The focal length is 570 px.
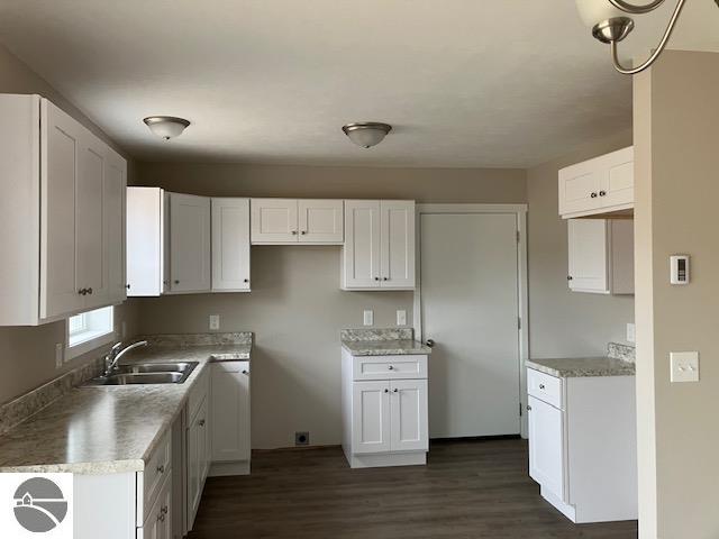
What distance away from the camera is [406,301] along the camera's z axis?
4984mm

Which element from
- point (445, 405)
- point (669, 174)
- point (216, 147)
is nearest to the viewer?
point (669, 174)

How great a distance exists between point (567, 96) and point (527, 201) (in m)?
2.26

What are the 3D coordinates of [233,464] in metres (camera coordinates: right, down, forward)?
(-0.94, 1.46, 4.24)

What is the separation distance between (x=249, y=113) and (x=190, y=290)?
1.59 m

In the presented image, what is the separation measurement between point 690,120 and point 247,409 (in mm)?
3302

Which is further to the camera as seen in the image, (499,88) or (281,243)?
(281,243)

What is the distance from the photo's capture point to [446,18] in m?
2.03

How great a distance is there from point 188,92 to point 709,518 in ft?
9.89

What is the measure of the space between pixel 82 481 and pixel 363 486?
8.23 ft

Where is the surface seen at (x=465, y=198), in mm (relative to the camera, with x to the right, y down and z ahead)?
(948, -637, 5066)

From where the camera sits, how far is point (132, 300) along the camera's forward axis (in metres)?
4.40

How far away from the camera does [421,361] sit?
4.37m

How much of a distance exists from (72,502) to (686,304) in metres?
2.37

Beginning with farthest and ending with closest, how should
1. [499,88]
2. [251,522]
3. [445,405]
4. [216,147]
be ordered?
[445,405], [216,147], [251,522], [499,88]

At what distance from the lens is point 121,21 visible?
204cm

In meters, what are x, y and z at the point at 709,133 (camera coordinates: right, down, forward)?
(1.43, -0.56, 2.31)

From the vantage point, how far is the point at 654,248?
228cm

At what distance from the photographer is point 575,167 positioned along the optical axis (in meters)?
3.17

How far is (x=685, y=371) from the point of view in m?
2.29

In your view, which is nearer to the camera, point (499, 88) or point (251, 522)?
point (499, 88)

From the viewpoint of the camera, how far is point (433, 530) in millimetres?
3314
